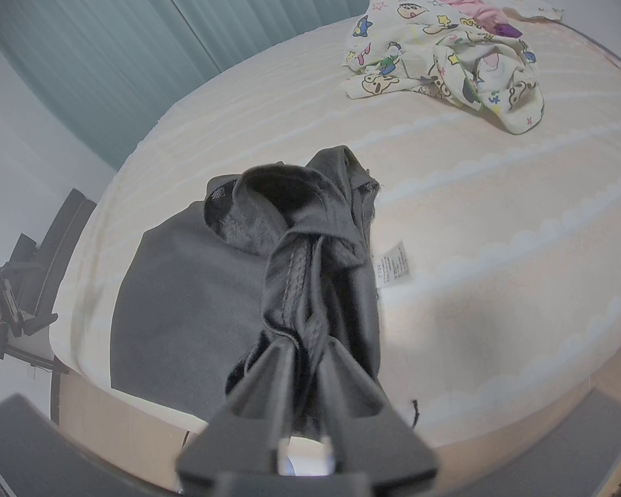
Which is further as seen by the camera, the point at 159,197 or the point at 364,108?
the point at 159,197

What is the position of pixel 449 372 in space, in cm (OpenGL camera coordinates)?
(7.7, -6.9, -9.4)

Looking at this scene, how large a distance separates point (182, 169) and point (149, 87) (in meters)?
1.623

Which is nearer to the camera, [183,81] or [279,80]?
[279,80]

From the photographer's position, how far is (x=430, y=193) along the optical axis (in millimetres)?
147

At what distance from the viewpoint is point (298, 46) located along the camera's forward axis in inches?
22.41

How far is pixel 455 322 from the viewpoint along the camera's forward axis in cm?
10.4

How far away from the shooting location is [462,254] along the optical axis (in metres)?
0.119

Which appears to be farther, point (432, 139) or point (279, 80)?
point (279, 80)

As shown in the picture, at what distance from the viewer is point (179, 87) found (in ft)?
3.670

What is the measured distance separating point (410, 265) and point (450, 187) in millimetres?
75

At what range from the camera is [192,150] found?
36.2 cm

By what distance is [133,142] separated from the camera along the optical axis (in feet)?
4.605

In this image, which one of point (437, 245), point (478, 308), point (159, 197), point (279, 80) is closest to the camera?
point (478, 308)

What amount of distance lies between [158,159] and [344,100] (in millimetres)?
490

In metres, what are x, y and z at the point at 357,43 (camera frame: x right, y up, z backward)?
(0.085, 0.339, -0.248)

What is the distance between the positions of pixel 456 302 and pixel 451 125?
0.587 feet

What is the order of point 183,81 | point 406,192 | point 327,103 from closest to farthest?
1. point 406,192
2. point 327,103
3. point 183,81

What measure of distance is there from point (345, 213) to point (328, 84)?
0.307m

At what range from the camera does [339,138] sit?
8.41 inches

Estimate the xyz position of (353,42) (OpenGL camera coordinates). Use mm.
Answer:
(79, 348, -253)

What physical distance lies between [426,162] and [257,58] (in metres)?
1.049

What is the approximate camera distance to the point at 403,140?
0.594ft
